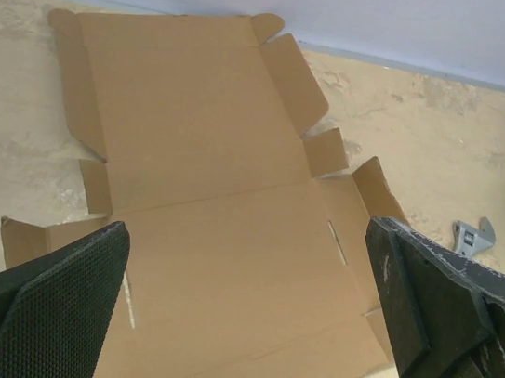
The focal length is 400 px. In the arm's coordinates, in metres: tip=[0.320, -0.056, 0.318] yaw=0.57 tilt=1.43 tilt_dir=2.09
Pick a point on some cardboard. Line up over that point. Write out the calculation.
Cardboard: pixel (194, 98)
Going straight down, the gripper lands at: (164, 343)
Offset right in the picture ≈ -0.004 m
Offset up in the picture ≈ 0.304 m
Picture right, in the arm's axes = (cos(yaw), sin(yaw)) = (cos(0.57), sin(0.57)) = (0.842, 0.540)
Picture up, in the arm's axes = (-sin(yaw), cos(yaw)) = (-0.540, 0.842)
Move = offset right × picture right + offset up × picture up = -0.004 × (0.842, 0.540) + 0.304 × (-0.540, 0.842) = (-0.168, 0.254) m
Goal = tip + move = (0.320, -0.056) + (-0.168, 0.254) = (0.152, 0.198) m
Distance to move = √((-0.168)² + 0.254²) = 0.305 m
Lined up before the move (within 0.02 m)? 0.305 ≥ 0.02, so no
